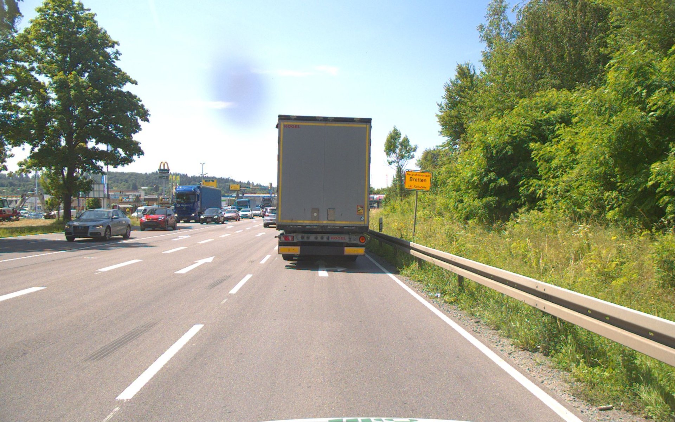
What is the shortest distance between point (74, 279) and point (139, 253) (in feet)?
25.2

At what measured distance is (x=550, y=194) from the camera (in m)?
15.9

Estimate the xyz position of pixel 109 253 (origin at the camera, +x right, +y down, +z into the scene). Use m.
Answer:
(-7.94, 1.48, 19.32)

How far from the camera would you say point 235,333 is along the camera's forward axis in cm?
721

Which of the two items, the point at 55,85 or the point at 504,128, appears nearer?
the point at 504,128

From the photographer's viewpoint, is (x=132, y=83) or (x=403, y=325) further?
(x=132, y=83)

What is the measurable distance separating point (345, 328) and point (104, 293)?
5047mm

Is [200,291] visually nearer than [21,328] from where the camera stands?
No

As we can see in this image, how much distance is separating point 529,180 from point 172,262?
39.4ft

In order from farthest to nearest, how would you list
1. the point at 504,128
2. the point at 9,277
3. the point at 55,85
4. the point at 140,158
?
the point at 140,158
the point at 55,85
the point at 504,128
the point at 9,277

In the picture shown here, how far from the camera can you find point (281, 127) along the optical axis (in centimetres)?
1518

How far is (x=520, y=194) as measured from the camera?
20.5 metres

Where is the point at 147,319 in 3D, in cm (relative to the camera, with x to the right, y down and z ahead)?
(-271, 148, 786)

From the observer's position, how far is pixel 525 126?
2089 centimetres

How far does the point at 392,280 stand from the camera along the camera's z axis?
13268mm

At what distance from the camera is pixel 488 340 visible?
716cm

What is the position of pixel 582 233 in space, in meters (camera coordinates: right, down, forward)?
(5.66, 0.57, 13.40)

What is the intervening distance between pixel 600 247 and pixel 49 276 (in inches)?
459

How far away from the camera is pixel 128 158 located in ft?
168

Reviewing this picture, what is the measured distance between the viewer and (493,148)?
68.1 ft

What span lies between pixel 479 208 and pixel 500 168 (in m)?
1.58

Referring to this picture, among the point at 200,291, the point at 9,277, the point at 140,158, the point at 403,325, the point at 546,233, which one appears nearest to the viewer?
the point at 403,325

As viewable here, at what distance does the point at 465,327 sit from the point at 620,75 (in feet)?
29.9
